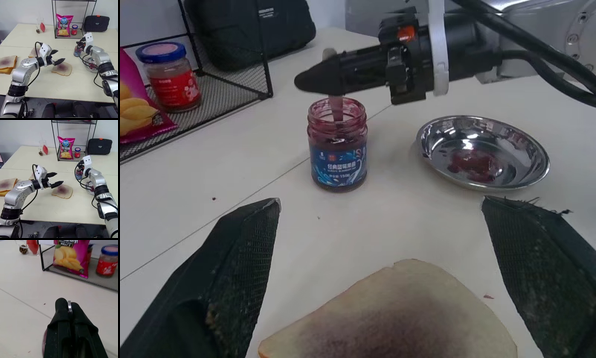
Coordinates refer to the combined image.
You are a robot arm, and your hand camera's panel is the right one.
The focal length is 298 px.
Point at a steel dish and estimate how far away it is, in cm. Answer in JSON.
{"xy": [484, 151], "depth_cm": 34.5}
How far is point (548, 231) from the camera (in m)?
0.070
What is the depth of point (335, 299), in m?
0.197
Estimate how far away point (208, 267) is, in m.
0.062
